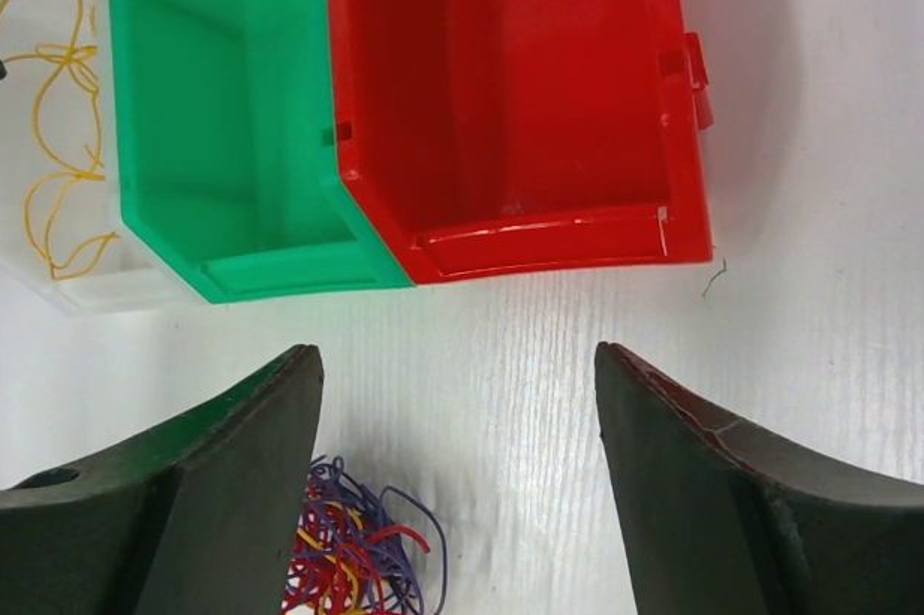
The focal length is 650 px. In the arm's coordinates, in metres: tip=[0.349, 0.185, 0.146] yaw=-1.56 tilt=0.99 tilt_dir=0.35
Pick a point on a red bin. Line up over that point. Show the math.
Red bin: at (518, 71)
Where the gripper would land: (603, 327)
Error right in the picture ≈ -0.035 m
Error up in the picture ≈ 0.112 m
Picture right, in the arm's axes = (cos(yaw), sin(yaw)) = (cos(-1.56), sin(-1.56)) = (0.011, -1.000)
Picture up, in the arm's axes = (-sin(yaw), cos(yaw)) = (1.000, 0.011)
Move = error right × picture right + error up × picture up = -0.035 × (0.011, -1.000) + 0.112 × (1.000, 0.011) = (0.112, 0.036) m
Target = tip + move = (0.349, 0.185) + (0.112, 0.036) = (0.461, 0.221) m
Distance to move = √(0.112² + 0.036²) = 0.118 m
Already lined up (within 0.02 m)? 0.118 ≥ 0.02, so no
